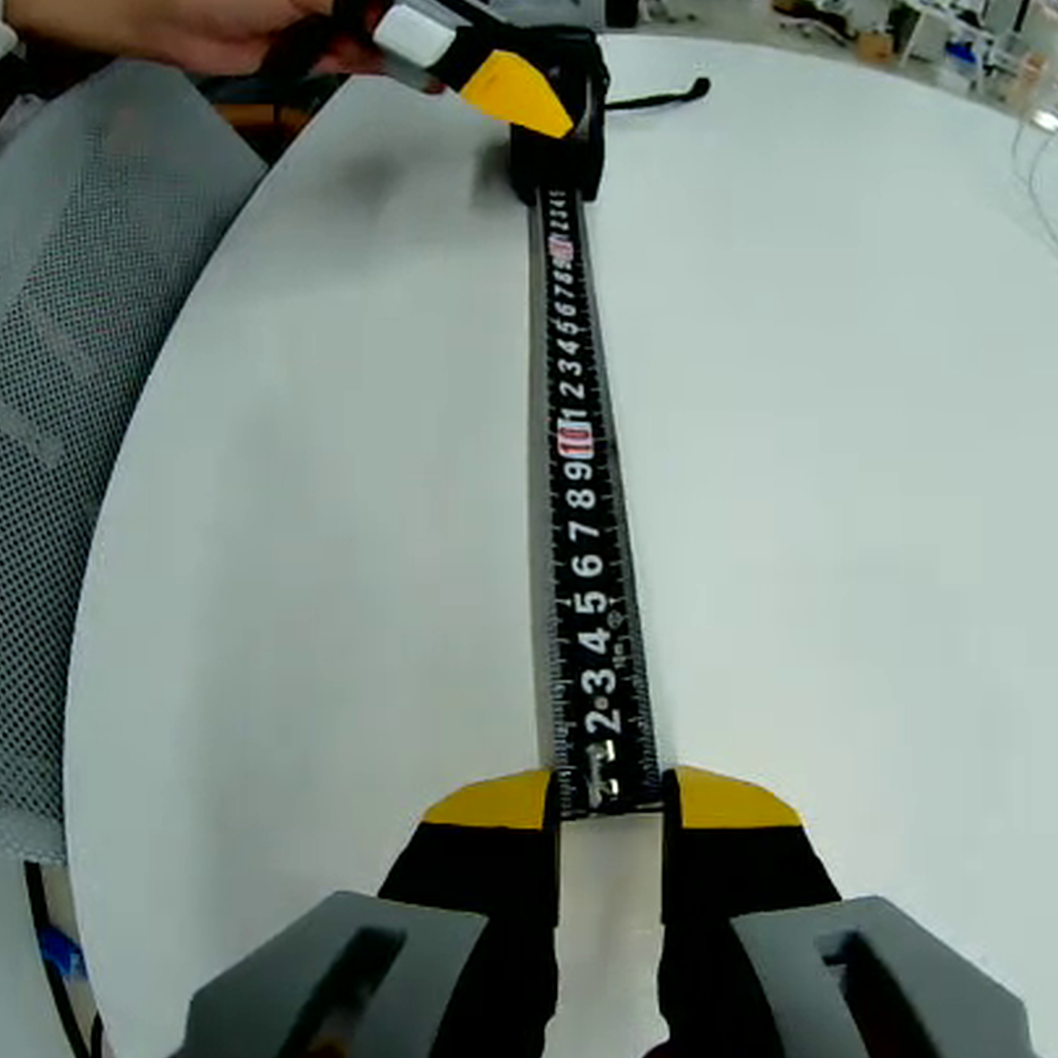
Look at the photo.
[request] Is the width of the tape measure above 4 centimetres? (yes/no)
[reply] No
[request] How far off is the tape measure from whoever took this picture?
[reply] Roughly 11.1 centimetres from the viewpoint.
